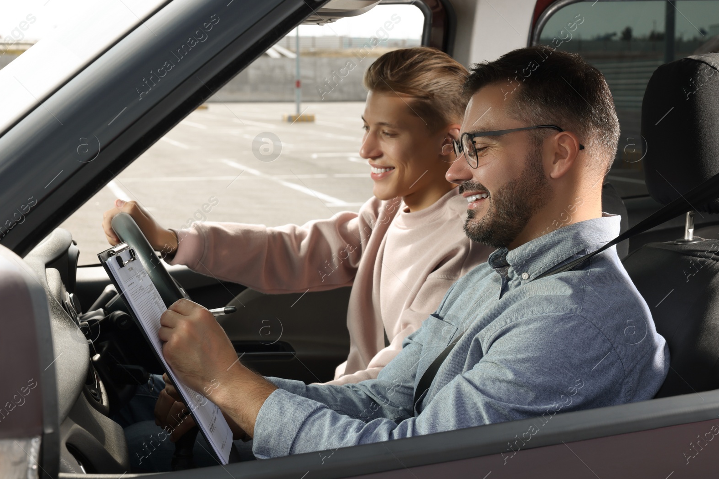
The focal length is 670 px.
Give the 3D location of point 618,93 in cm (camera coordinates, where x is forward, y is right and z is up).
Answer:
(259, 99, 56)

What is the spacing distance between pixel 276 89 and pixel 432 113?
892 inches

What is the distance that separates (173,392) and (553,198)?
3.30 feet

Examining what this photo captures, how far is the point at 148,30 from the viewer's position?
0.89m

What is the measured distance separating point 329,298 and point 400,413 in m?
1.05

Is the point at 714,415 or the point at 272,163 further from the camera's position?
the point at 272,163

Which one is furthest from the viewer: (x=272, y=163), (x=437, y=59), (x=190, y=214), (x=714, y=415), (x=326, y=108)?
(x=326, y=108)

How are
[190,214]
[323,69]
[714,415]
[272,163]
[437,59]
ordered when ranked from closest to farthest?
[714,415]
[437,59]
[190,214]
[272,163]
[323,69]

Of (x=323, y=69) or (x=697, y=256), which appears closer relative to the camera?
(x=697, y=256)

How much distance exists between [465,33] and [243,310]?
4.29 feet

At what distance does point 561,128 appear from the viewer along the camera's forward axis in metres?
1.42

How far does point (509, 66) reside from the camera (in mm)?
1511

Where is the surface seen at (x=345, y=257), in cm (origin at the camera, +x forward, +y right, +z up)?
(237, -5, -6)

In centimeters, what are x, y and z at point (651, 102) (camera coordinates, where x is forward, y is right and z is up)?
(179, 77, 36)

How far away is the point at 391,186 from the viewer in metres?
2.09

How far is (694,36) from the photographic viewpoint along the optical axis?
2.91 meters

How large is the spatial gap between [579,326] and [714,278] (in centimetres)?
53

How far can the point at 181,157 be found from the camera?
14.3 metres

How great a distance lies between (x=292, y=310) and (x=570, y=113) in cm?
146

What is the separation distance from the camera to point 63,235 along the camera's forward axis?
196 centimetres

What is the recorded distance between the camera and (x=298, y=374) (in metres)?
2.48

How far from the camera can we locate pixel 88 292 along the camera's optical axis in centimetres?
242

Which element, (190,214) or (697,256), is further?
(190,214)
